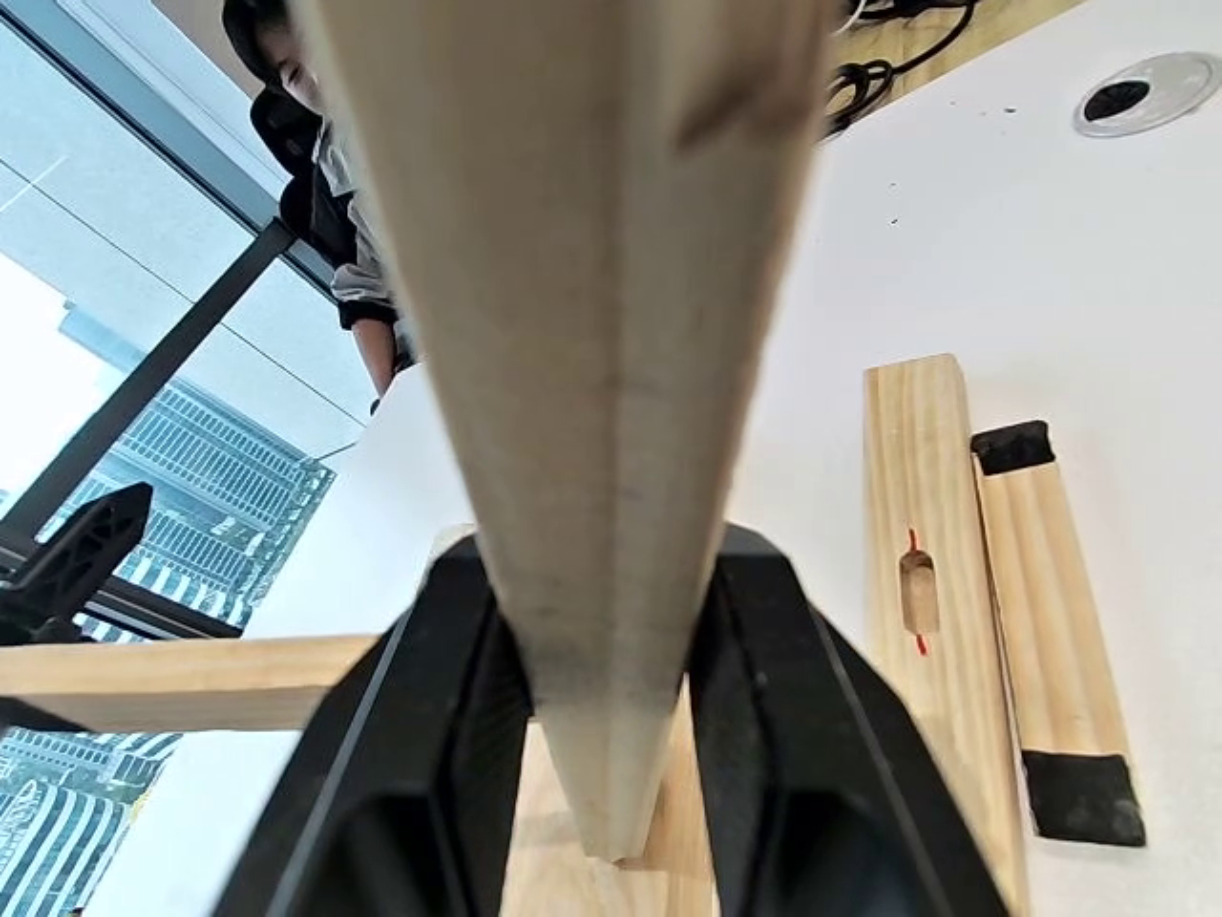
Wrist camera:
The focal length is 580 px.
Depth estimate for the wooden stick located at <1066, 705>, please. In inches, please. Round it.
6 inches.
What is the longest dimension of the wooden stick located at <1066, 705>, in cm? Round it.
13 centimetres.
